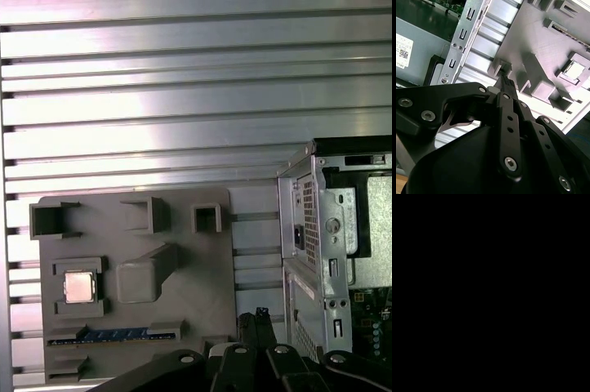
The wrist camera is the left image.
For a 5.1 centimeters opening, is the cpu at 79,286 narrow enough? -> yes
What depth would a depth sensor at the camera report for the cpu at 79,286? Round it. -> 35 centimeters
